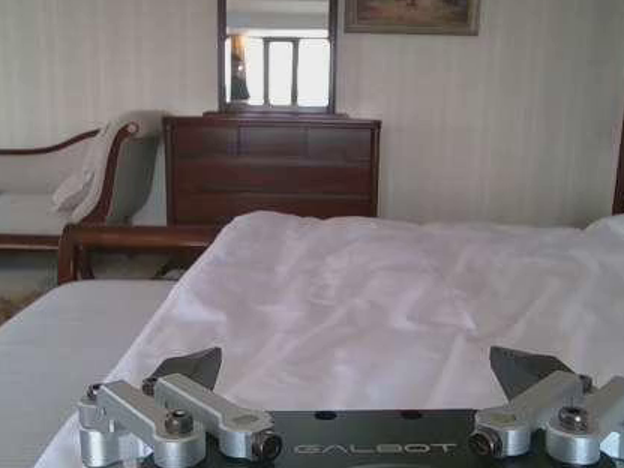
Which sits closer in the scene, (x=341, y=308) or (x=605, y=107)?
(x=341, y=308)

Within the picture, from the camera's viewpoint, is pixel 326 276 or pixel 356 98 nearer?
pixel 326 276

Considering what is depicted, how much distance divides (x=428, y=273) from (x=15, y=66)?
128.65 inches

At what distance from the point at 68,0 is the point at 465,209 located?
8.842 feet

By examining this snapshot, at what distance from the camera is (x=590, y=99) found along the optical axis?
357.7 cm

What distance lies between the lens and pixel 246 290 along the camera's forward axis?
3.414ft

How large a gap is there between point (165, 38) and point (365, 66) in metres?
1.20

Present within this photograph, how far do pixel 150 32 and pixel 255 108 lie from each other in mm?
757

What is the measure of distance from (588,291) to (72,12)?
3.36 m

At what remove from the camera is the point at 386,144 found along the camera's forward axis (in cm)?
362.8

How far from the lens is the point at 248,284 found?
1071 mm

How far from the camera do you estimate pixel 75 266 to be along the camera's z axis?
5.684 feet

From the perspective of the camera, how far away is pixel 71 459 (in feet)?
1.62

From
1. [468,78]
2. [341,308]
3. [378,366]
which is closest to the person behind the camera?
[378,366]

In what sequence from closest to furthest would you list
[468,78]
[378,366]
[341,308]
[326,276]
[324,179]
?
1. [378,366]
2. [341,308]
3. [326,276]
4. [324,179]
5. [468,78]

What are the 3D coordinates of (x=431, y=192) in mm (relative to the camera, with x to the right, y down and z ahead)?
(750, -258, 3688)

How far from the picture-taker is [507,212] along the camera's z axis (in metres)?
3.71

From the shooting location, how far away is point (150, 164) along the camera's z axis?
3287mm

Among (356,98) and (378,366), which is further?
(356,98)

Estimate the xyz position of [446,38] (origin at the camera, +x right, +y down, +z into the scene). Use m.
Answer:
(0.807, -1.174, 3.501)

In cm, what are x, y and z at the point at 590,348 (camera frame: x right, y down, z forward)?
(38.9, 16.1, 81.6)

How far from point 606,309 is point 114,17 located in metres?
3.30

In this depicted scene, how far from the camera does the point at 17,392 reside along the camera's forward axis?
102.7 cm
